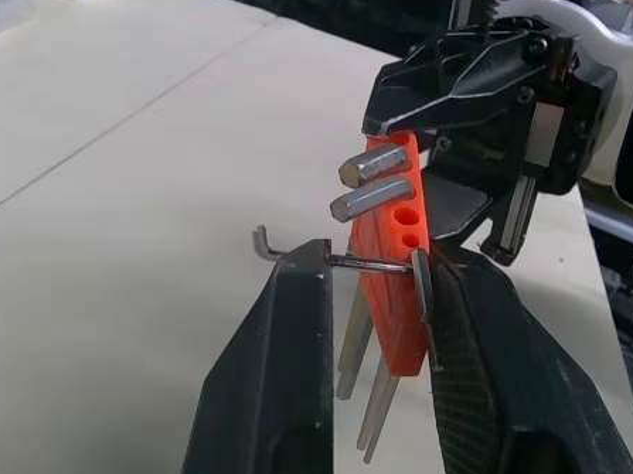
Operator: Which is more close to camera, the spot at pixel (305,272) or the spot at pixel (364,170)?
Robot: the spot at pixel (305,272)
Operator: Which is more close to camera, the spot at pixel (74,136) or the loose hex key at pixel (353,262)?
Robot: the loose hex key at pixel (353,262)
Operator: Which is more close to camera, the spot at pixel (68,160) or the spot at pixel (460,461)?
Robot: the spot at pixel (460,461)
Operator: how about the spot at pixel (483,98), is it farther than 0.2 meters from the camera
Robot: no
